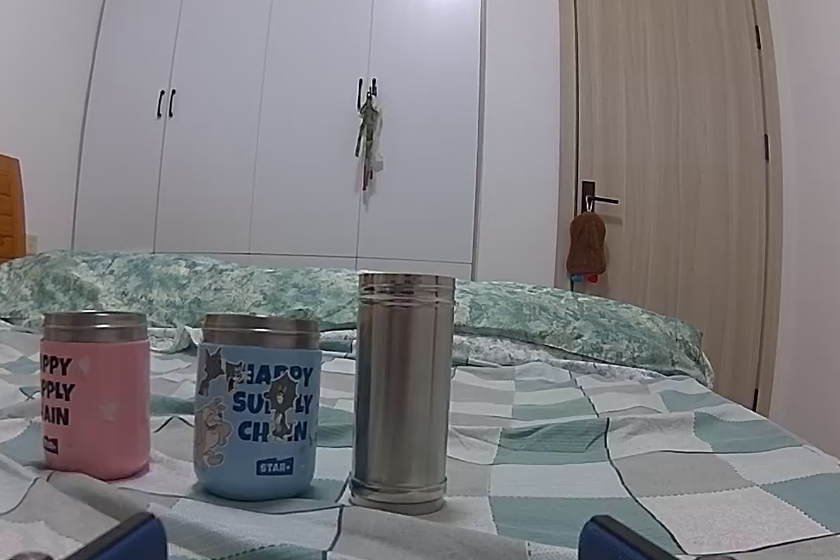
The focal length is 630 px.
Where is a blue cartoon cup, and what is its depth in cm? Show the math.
Location: (258, 407)
Endpoints: (193, 404), (318, 412)
Span in the image = √((318 − 193)² + (412 − 404)²) = 125 px
Actual span ≈ 8.0 cm
Depth = focal length × actual span ÷ span in the image = 630 × 8.0 ÷ 125 = 40.3 cm
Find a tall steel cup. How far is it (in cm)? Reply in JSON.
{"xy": [400, 391], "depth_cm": 38.2}
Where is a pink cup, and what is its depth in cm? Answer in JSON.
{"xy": [94, 395], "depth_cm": 38.8}
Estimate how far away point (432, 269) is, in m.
2.304
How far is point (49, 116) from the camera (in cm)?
222.4
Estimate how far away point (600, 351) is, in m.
1.092
